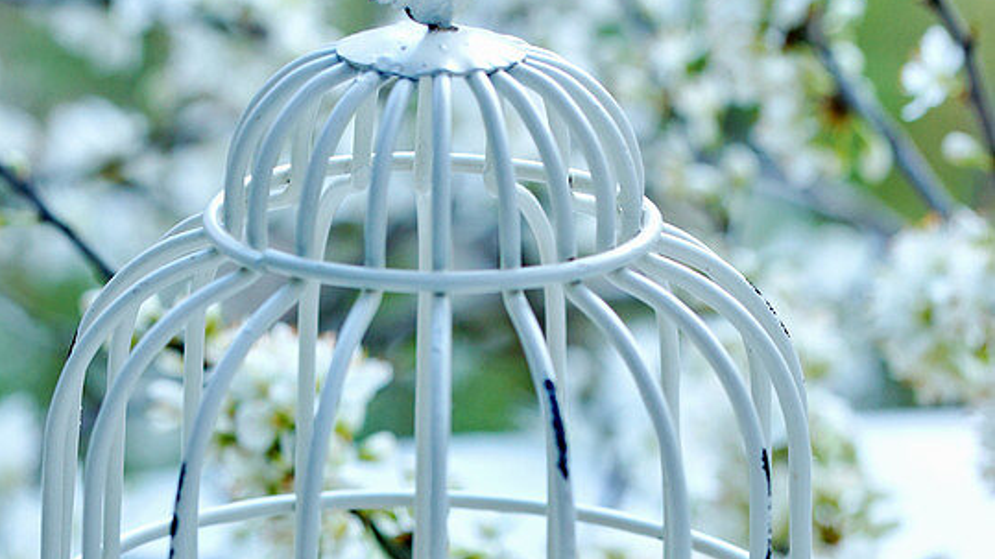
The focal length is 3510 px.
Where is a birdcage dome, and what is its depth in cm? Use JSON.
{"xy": [442, 146], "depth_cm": 41.4}
